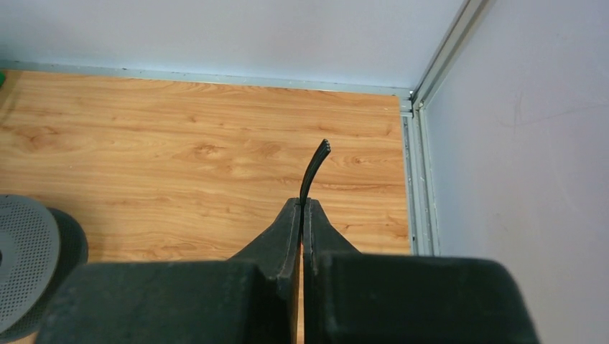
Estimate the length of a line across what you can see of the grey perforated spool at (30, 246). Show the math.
Physical span ≈ 15.3 cm
Opposite edges: (30, 198), (30, 309)
Apparent span = 309 - 198 = 111 px
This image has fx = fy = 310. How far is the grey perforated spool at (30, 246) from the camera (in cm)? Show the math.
Depth = focal length * physical span / apparent span = 310 * 15.3 / 111 = 42.7 cm
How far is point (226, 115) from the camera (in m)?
0.591
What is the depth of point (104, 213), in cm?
50.6
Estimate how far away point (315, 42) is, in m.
0.552
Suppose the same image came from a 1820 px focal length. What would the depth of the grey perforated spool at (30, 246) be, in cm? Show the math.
Depth = focal length * physical span / apparent span = 1820 * 15.3 / 111 = 250.9 cm
